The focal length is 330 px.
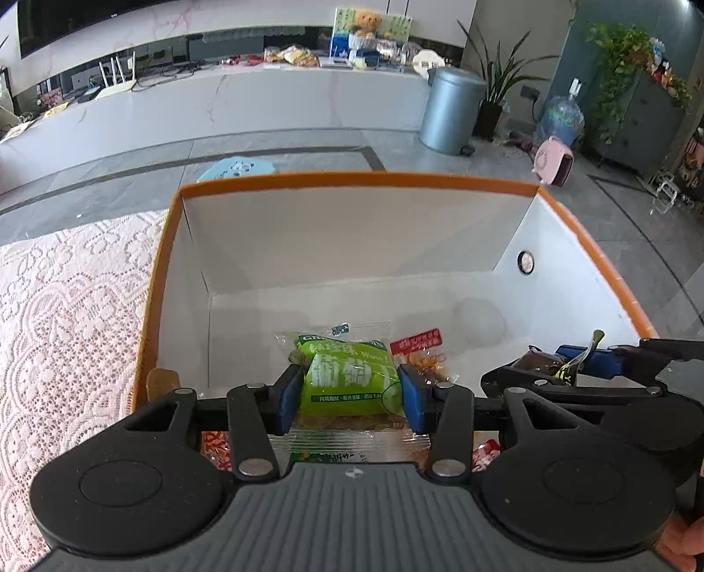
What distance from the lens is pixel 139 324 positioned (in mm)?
244

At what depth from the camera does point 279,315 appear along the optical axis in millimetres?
267

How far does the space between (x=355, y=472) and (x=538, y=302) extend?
27.6 cm

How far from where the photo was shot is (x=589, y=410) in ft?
0.33

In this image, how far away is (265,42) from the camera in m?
1.23

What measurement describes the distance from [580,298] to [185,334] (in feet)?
0.95

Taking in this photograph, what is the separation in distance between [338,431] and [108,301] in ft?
0.87

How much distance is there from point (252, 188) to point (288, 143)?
4.133 ft

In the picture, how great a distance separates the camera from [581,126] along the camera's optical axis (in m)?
1.57

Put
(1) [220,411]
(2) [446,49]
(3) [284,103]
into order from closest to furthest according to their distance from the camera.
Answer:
(1) [220,411]
(3) [284,103]
(2) [446,49]

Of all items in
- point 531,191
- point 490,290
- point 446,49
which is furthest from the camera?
point 446,49

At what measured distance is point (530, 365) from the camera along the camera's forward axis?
7.01 inches

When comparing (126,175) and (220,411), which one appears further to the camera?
(126,175)

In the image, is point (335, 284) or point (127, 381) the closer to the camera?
point (127, 381)

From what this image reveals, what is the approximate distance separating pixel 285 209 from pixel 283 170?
1052 mm

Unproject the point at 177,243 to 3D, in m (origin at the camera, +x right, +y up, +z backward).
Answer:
(-0.107, 0.030, -0.177)

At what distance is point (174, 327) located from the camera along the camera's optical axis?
0.16 meters

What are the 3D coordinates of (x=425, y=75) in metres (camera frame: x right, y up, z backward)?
(0.340, 1.033, -1.280)

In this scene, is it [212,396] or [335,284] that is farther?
[335,284]

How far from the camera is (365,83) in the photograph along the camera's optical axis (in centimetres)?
126.5

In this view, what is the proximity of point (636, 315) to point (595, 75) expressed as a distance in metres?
2.58

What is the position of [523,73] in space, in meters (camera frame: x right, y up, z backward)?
(1.082, 1.410, -1.535)

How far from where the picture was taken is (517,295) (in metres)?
0.30
